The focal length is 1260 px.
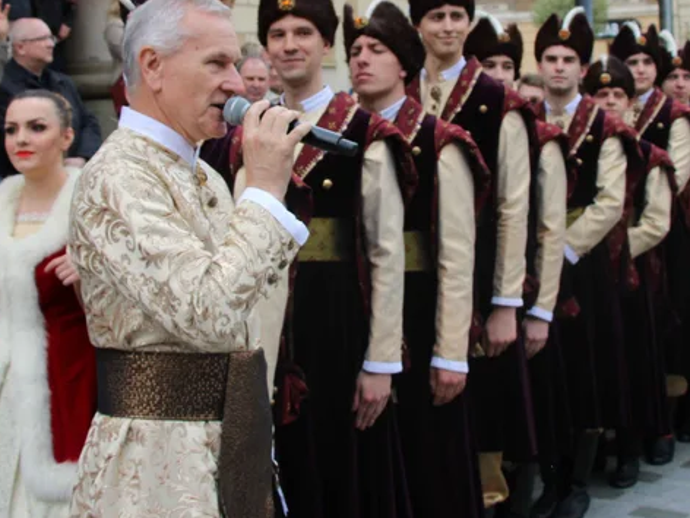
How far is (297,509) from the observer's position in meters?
4.26

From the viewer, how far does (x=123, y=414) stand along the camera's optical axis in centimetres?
269

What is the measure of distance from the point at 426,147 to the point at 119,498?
6.92 feet

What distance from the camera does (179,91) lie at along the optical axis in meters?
2.62

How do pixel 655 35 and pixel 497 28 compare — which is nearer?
pixel 497 28

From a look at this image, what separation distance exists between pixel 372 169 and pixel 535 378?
1.97 meters

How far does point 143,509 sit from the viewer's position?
2635 millimetres

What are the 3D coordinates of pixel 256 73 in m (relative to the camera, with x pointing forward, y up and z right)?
(6.33, 0.94, -0.45)

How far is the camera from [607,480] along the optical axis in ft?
22.0

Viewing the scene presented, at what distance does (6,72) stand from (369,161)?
3977 mm

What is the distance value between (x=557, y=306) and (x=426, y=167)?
1736 mm

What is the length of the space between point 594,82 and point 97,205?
4.96 meters

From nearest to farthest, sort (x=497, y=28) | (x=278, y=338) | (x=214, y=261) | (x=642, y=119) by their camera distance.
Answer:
(x=214, y=261), (x=278, y=338), (x=497, y=28), (x=642, y=119)

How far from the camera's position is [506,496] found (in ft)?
17.7

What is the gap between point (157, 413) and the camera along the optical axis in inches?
105

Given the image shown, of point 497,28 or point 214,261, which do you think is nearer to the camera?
point 214,261

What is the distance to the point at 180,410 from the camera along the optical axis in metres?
2.66

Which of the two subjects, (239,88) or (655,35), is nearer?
(239,88)

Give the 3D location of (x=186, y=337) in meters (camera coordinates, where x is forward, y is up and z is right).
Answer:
(2.51, -0.15, -0.31)

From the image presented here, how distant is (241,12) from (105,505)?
38.4ft

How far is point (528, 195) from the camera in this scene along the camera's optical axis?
519 cm

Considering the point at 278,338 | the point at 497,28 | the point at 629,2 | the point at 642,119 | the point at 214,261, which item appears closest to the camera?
the point at 214,261

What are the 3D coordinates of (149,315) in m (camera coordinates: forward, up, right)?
(2.54, -0.11, -0.39)
